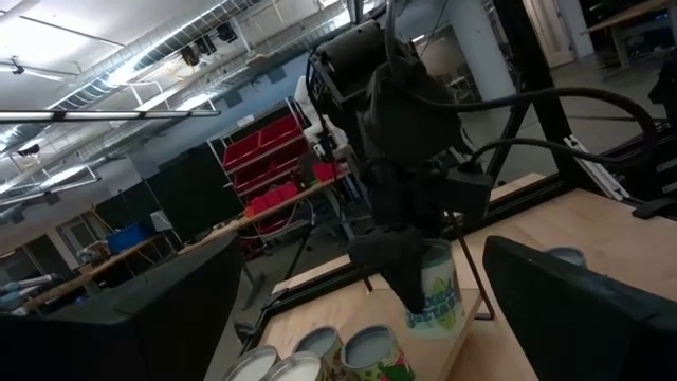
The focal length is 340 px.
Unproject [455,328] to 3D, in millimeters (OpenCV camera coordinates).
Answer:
(116, 136, 345)

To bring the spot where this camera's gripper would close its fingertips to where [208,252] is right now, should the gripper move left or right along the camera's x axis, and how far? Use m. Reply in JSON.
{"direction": "left", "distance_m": 0.043}

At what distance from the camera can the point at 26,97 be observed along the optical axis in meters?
3.94

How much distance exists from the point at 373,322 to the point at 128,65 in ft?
15.24

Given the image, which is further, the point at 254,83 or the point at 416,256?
the point at 254,83

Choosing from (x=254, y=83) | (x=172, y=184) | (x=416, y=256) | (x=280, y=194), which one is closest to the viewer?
(x=416, y=256)

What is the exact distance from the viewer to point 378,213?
340mm

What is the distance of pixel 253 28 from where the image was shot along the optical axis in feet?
15.44

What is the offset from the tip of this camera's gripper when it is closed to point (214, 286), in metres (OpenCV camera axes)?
(-0.041, 0.004, -0.026)

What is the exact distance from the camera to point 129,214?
473.7cm

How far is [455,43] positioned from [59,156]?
5.74m

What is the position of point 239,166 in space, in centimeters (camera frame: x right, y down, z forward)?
(-128.2, -34.6, 434.0)

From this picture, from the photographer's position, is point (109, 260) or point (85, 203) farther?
point (85, 203)

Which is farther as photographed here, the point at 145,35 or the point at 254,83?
the point at 254,83

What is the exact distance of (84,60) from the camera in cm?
386.9

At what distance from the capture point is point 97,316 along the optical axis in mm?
55

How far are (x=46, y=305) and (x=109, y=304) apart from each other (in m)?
4.33

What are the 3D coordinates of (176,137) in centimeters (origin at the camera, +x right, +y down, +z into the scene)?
(-246.7, -85.3, 510.9)

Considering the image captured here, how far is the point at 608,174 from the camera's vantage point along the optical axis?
629 millimetres

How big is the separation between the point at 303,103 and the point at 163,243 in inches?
92.79

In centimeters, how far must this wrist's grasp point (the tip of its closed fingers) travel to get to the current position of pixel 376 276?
67.1

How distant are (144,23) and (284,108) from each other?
1838 mm

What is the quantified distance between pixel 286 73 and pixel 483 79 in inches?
112.51

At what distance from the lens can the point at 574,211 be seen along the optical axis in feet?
2.06

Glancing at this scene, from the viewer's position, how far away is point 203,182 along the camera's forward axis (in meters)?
4.55

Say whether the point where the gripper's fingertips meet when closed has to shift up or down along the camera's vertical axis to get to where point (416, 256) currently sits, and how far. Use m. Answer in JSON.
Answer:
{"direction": "down", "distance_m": 0.033}

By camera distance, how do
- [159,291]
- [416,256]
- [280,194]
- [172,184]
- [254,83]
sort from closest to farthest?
1. [159,291]
2. [416,256]
3. [280,194]
4. [172,184]
5. [254,83]
